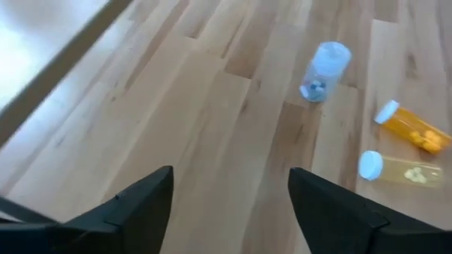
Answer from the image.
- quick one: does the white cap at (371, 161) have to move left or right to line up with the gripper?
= left
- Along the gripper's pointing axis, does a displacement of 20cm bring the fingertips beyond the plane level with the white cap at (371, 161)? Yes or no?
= Yes.
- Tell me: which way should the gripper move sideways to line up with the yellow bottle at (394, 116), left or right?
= right
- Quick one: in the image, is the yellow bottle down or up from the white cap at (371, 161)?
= up
